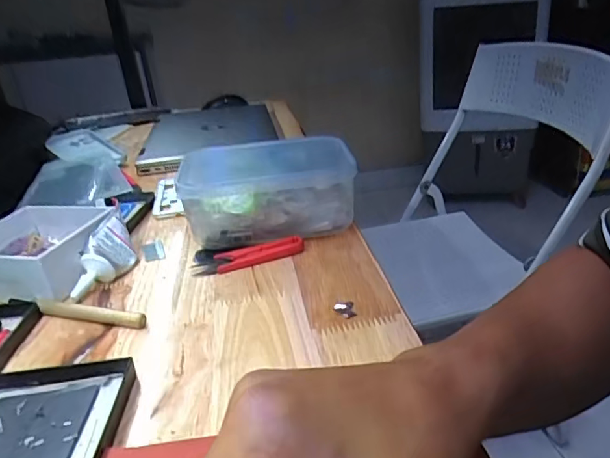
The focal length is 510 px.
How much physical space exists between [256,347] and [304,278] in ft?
0.308

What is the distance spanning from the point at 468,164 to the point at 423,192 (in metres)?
0.652

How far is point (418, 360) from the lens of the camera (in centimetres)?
20.5

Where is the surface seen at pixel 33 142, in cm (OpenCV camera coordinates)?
(-36.1, -11.6, 70.6)

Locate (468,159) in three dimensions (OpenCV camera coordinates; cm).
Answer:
(54.6, -23.1, 167.6)

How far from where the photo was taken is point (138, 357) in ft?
1.192

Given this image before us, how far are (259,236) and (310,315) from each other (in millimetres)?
117

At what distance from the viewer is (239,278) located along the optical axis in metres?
0.444

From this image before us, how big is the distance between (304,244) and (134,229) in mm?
183

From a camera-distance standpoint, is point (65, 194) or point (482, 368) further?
point (65, 194)

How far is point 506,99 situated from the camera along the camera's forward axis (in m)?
0.911

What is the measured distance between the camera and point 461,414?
0.610ft

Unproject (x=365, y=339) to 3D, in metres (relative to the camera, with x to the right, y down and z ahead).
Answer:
(0.043, 0.078, 0.357)

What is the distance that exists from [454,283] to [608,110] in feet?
1.194

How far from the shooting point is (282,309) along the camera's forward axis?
0.400 meters

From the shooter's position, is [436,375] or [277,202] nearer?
[436,375]

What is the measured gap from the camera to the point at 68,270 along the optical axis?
0.441 m

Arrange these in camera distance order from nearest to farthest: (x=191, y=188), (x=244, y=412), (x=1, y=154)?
1. (x=244, y=412)
2. (x=191, y=188)
3. (x=1, y=154)

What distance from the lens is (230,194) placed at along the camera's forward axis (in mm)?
459

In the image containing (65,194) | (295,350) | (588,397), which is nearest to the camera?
(588,397)

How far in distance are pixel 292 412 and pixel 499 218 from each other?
1.934 metres

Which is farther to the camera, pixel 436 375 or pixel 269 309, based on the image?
pixel 269 309

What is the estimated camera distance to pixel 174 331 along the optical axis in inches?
15.22
